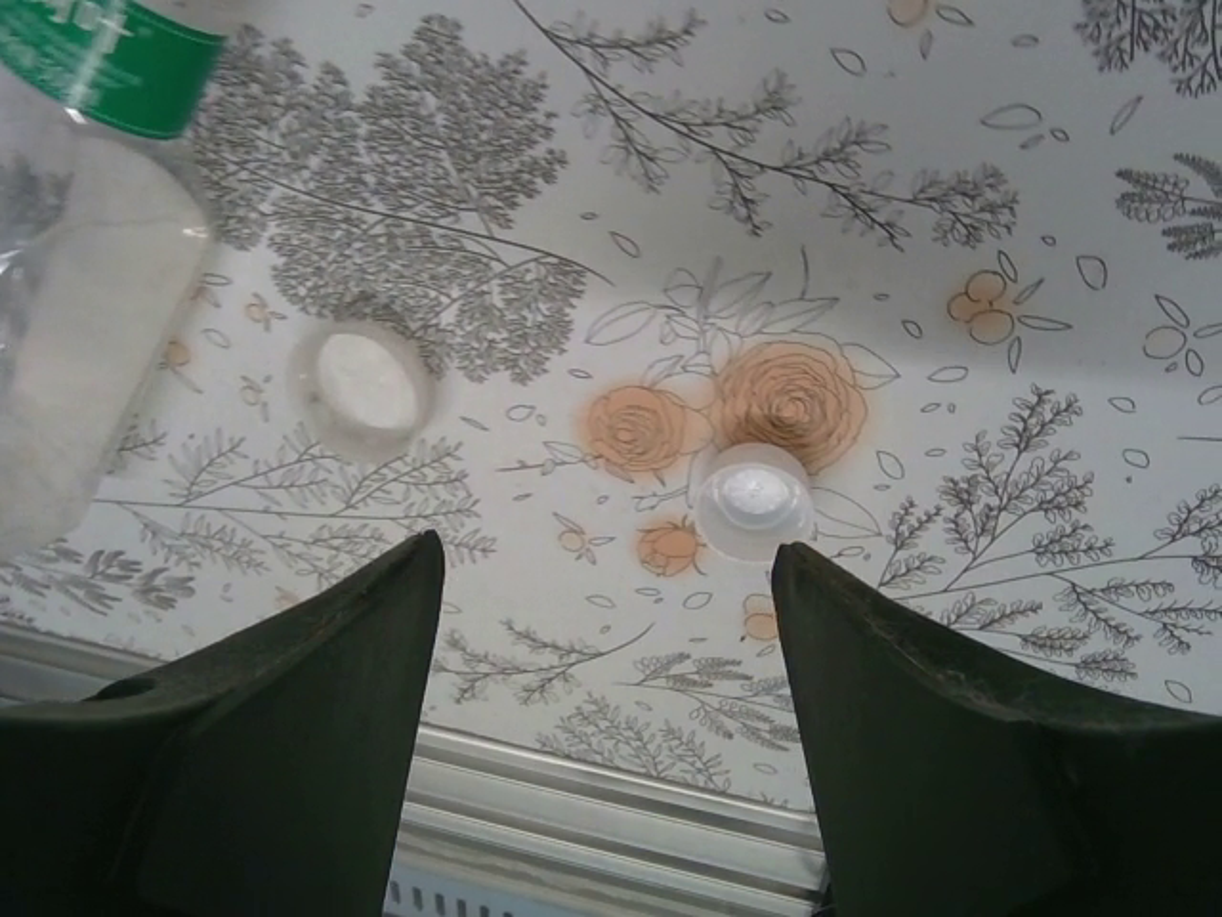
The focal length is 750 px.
Measuring in pixels up from the bottom edge of the photo, is the white cap at (753, 501) at a lesser height than the bottle at (104, 224)?
A) yes
B) no

A

In a left-right flipped copy of this picture, which side would the white cap at (753, 501) be on relative to the bottle at (104, 224), right or left?
A) left
B) right

A

Suppose two copies of the bottle at (104, 224) slid sideways at the same speed in opposite directions. Which way, left or right, is the one that exits the photo first going?
A) right
B) left

B

